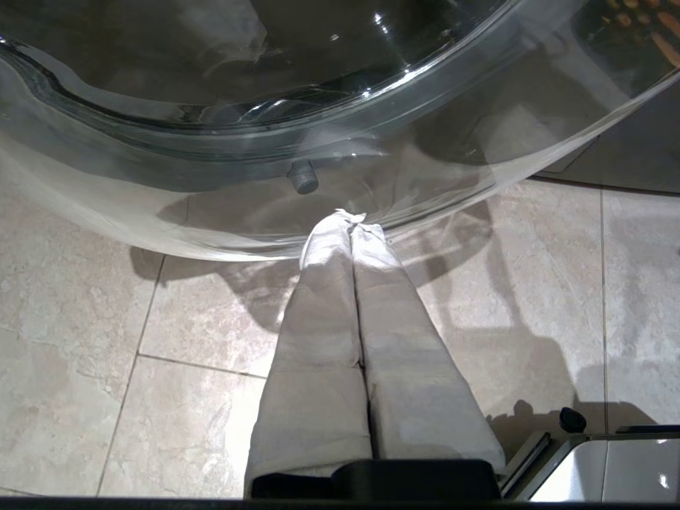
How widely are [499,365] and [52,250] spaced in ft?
2.366

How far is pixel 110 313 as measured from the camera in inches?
27.08

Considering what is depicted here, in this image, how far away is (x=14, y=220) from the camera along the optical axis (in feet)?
2.366

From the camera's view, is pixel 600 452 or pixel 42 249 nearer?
pixel 600 452

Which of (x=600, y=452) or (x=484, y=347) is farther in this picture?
(x=484, y=347)

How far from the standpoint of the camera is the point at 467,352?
0.708 meters

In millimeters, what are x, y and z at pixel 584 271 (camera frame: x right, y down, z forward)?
(383, 27, 760)

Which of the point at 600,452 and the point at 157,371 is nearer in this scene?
the point at 600,452

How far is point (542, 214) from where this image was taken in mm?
787

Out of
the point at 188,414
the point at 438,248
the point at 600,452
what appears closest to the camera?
the point at 600,452

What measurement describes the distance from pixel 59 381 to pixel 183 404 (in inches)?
7.54

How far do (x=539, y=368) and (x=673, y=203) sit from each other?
37.4cm

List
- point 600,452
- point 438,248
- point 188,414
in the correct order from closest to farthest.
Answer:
point 600,452
point 188,414
point 438,248

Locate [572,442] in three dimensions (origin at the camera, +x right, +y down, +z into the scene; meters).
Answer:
(0.212, 0.172, 0.437)

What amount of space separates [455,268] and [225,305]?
1.198 feet

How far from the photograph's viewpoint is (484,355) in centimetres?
70.8

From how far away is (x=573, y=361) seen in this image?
71.3 cm

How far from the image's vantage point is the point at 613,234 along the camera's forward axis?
2.569 ft

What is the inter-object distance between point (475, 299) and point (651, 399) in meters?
0.283

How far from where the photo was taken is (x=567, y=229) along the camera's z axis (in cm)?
78.1

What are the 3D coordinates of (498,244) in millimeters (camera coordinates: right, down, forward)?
(251, -16, 766)

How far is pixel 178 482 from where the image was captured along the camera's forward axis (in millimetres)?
623

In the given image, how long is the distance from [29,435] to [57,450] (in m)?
0.049
